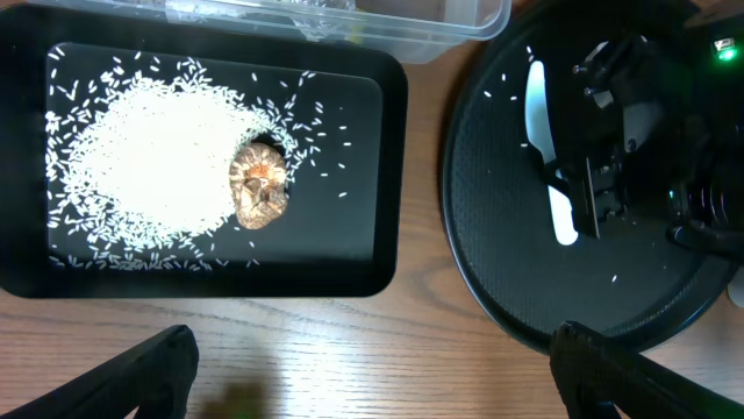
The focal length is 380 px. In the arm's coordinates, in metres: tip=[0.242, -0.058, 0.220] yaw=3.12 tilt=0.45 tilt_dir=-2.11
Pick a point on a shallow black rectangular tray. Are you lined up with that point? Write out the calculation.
Shallow black rectangular tray: at (327, 248)
Spot straight below the gripper: (311, 230)
Gap right in the image ≈ 0.013 m
Gap up in the image ≈ -0.016 m
Image right, in the arm's axes = (cos(yaw), sin(yaw)) = (cos(3.12), sin(3.12)) = (-1.000, 0.022)
Image up, in the arm's axes = (-sin(yaw), cos(yaw)) = (-0.022, -1.000)
Move = gap right × image right + gap up × image up = 0.013 × (-1.000, 0.022) + (-0.016) × (-0.022, -1.000) = (-0.013, 0.016) m
Target = tip + move = (0.242, -0.058) + (-0.013, 0.016) = (0.229, -0.042) m
Distance to move = √((-0.013)² + 0.016²) = 0.021 m
Lined up (within 0.02 m)? 0.021 ≥ 0.02, so no
